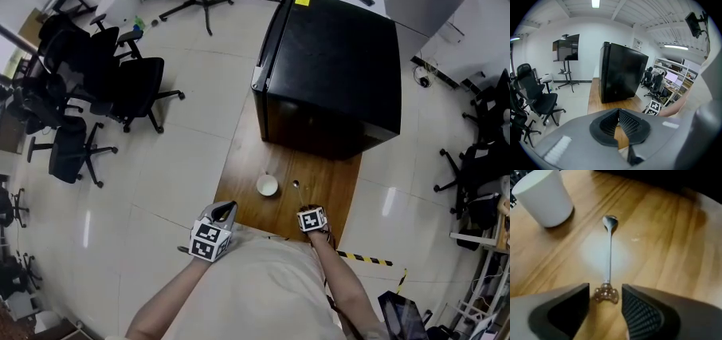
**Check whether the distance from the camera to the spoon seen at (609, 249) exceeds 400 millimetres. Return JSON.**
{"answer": false}

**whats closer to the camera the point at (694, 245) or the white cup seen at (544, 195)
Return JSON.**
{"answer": "white cup seen at (544, 195)"}

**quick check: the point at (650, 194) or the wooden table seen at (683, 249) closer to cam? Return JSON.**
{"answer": "wooden table seen at (683, 249)"}

